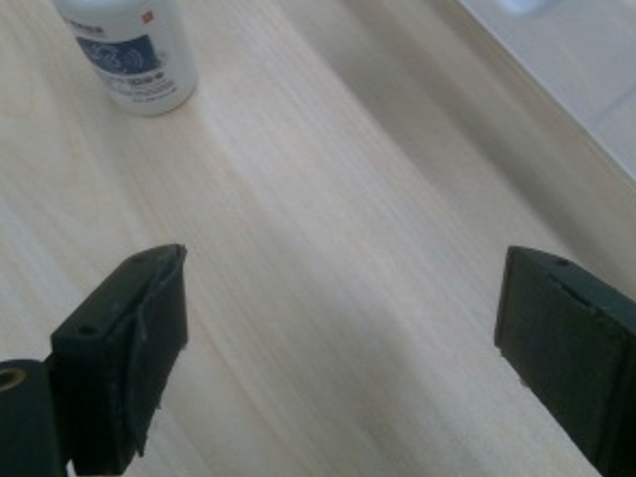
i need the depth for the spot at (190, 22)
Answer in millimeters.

About 166 millimeters from the camera.

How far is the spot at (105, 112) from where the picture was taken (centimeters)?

The depth is 15.5 centimeters.

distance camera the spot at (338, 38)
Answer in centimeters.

About 16.9 centimeters from the camera.

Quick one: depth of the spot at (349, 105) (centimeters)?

Somewhere near 16.3 centimeters.

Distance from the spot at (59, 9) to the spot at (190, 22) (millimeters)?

Just about 58 millimeters.

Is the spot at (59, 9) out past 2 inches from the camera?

yes

